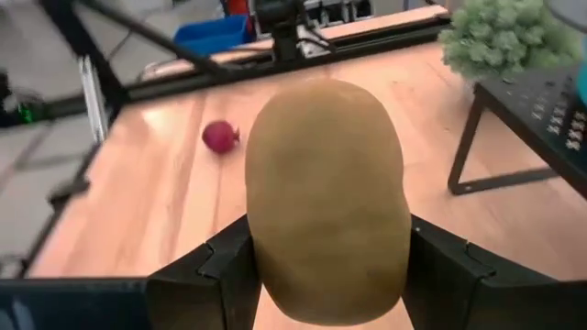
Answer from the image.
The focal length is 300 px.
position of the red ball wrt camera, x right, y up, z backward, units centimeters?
(-10.8, 4.5, -43.5)
